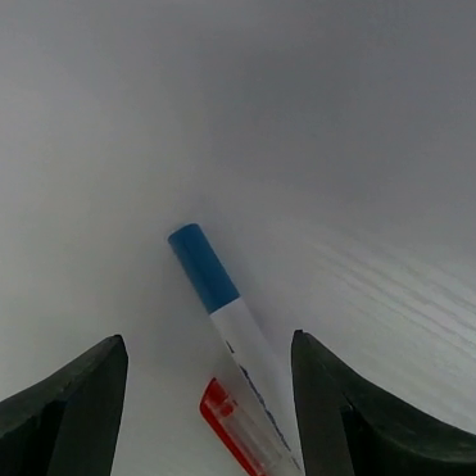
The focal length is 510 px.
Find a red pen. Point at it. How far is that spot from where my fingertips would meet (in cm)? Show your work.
Where the fingertips would meet: pixel (208, 344), depth ≈ 14.9 cm
Red pen: pixel (241, 435), depth ≈ 17.7 cm
Forward = object depth − fingertip depth = 17.7 − 14.9 = 2.8 cm
Right of the fingertips ≈ 1.1 cm
Down from the fingertips ≈ 3.6 cm
Distance = √(forward² + right² + down²) = √(2.8² + 1.1² + 3.6²) = 4.7 cm
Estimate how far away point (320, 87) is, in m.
0.17
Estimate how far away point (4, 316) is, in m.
0.19
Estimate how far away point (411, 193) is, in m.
0.17
